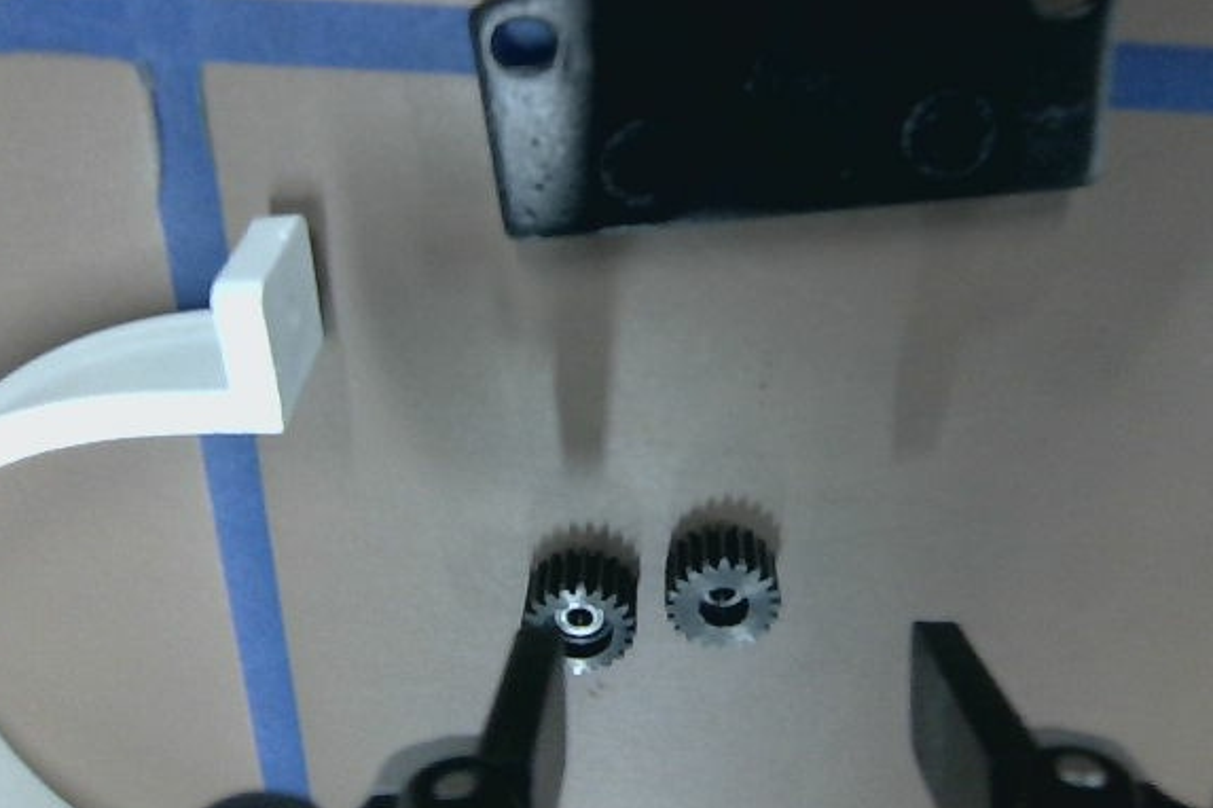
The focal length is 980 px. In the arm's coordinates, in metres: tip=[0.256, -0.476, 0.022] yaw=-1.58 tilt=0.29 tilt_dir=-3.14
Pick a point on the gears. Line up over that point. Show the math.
Gears: at (722, 582)
Spot straight below the gripper: (726, 584)
Offset right in the picture ≈ -0.001 m
Offset up in the picture ≈ 0.000 m
Picture right, in the arm's axes = (cos(yaw), sin(yaw)) = (cos(-1.58), sin(-1.58)) = (-0.009, -1.000)
Picture up, in the arm's axes = (-sin(yaw), cos(yaw)) = (1.000, -0.009)
Move = offset right × picture right + offset up × picture up = -0.001 × (-0.009, -1.000) + 0.000 × (1.000, -0.009) = (0.000, 0.001) m
Target = tip + move = (0.256, -0.476) + (0.000, 0.001) = (0.256, -0.475) m
Length of the move = √(0.000² + 0.001²) = 0.001 m
Already lined up (within 0.02 m)? 0.001 < 0.02, so yes
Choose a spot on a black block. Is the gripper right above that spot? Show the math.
Black block: at (801, 77)
Spot straight below the gripper: (726, 584)
Offset right in the picture ≈ 0.010 m
Offset up in the picture ≈ 0.093 m
Picture right, in the arm's axes = (cos(yaw), sin(yaw)) = (cos(-1.58), sin(-1.58)) = (-0.009, -1.000)
Picture up, in the arm's axes = (-sin(yaw), cos(yaw)) = (1.000, -0.009)
Move = offset right × picture right + offset up × picture up = 0.010 × (-0.009, -1.000) + 0.093 × (1.000, -0.009) = (0.093, -0.011) m
Target = tip + move = (0.256, -0.476) + (0.093, -0.011) = (0.349, -0.487) m
Length of the move = √(0.093² + (-0.011)²) = 0.094 m
Lined up (within 0.02 m)? 0.094 ≥ 0.02, so no
